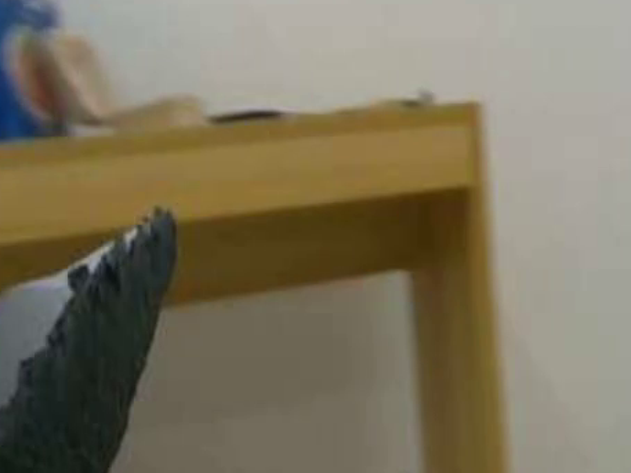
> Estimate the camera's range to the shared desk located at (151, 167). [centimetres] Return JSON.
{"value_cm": 103.0}
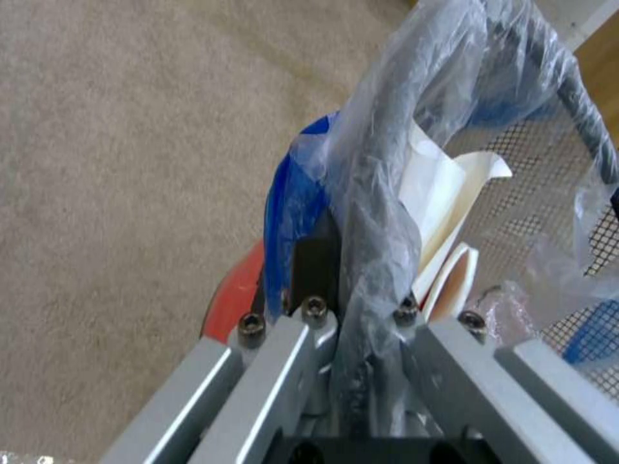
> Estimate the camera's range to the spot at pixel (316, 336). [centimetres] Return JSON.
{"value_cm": 9.3}
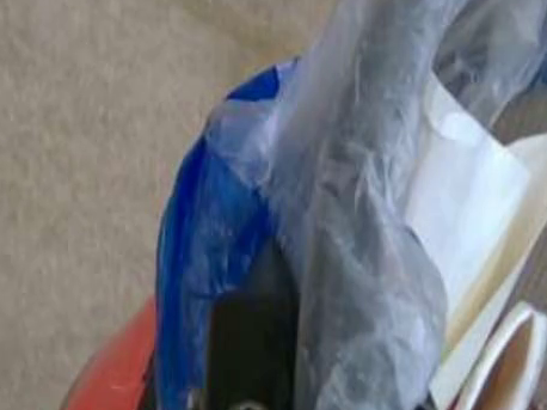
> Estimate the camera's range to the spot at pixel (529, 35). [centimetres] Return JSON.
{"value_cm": 14.1}
